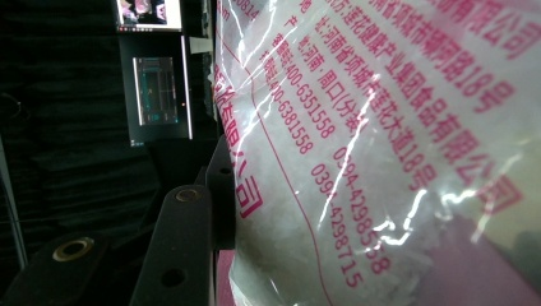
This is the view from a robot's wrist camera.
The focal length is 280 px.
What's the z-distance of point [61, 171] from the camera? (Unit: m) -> 1.955 metres.
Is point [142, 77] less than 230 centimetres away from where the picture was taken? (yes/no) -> Yes.
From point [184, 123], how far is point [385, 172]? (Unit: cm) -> 163.5 centimetres.
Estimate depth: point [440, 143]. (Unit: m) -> 0.063 metres.
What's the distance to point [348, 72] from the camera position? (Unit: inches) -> 3.2 inches.
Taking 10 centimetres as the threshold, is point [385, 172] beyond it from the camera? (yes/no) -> No.
